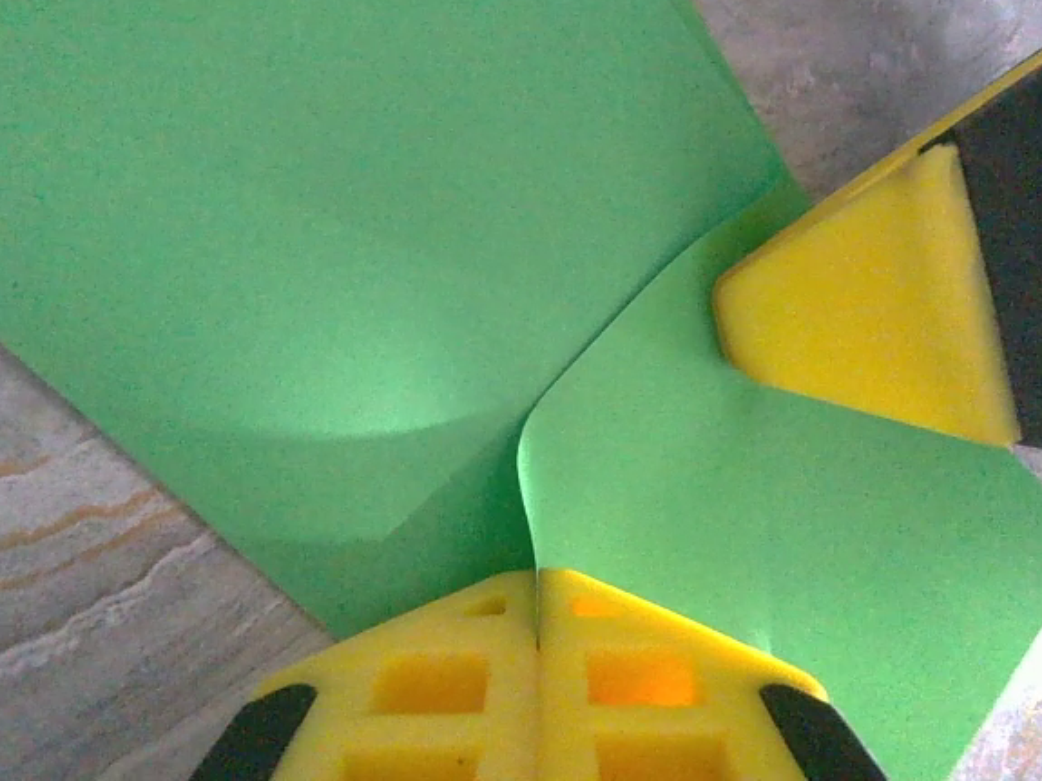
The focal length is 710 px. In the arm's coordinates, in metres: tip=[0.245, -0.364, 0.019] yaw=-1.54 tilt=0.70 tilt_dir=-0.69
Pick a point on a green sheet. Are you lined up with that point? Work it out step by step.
Green sheet: at (879, 553)
Going straight down, the gripper lands at: (525, 609)
Error right in the image ≈ 0.074 m
Error up in the image ≈ -0.001 m
Image right, in the arm's axes = (cos(yaw), sin(yaw)) = (cos(-1.54), sin(-1.54)) = (0.031, -1.000)
Image up, in the arm's axes = (-sin(yaw), cos(yaw)) = (1.000, 0.031)
Move = error right × image right + error up × image up = 0.074 × (0.031, -1.000) + (-0.001) × (1.000, 0.031) = (0.001, -0.074) m
Goal = tip + move = (0.245, -0.364) + (0.001, -0.074) = (0.246, -0.438) m
Distance to move = √(0.001² + (-0.074)²) = 0.074 m
Lined up (within 0.02 m)? 0.074 ≥ 0.02, so no
